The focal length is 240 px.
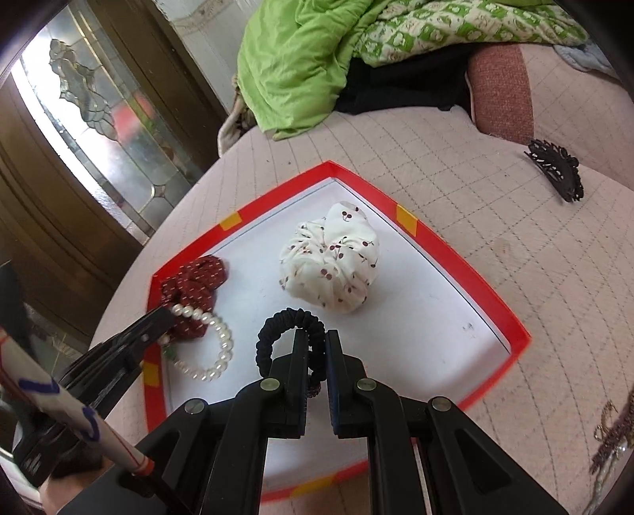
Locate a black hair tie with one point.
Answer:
[291,323]

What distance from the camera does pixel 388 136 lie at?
292 millimetres

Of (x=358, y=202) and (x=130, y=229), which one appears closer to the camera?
(x=358, y=202)

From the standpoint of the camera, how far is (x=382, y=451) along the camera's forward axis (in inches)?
1.82

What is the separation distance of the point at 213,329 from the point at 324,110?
15.94 inches

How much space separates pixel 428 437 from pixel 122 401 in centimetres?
32.4

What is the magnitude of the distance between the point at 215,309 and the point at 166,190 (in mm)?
737

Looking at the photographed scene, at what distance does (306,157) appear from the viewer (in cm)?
33.8

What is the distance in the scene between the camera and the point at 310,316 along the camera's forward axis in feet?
0.41

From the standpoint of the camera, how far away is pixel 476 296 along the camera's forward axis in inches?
5.09

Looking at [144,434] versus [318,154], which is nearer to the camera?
[144,434]

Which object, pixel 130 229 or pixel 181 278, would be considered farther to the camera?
pixel 130 229

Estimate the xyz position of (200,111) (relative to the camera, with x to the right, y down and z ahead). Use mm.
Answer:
(-430, -622, 705)

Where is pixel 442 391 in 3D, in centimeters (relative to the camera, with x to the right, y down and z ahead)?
(7.7, 7.0, 11.8)

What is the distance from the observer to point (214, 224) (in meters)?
0.33

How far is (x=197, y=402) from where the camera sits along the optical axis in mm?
64

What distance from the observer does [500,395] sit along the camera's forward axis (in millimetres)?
105

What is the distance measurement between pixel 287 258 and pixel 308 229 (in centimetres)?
3.4
